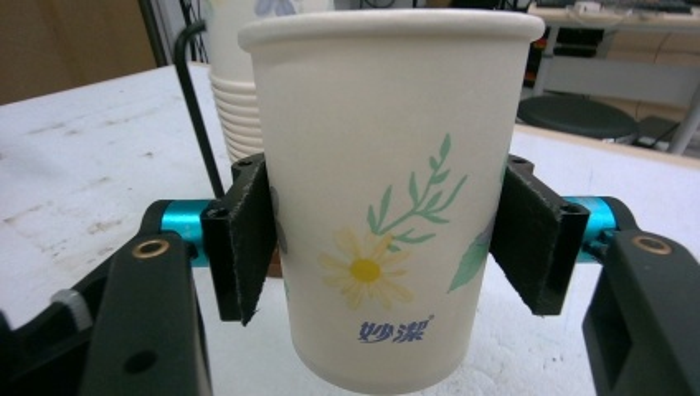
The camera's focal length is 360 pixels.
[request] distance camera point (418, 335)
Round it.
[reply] Roughly 9 centimetres.
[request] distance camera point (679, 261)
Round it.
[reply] Roughly 6 centimetres.
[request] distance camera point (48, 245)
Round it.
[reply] Roughly 24 centimetres.
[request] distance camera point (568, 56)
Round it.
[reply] Roughly 159 centimetres.
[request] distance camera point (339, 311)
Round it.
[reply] Roughly 8 centimetres.
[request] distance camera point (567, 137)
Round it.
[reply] Roughly 37 centimetres.
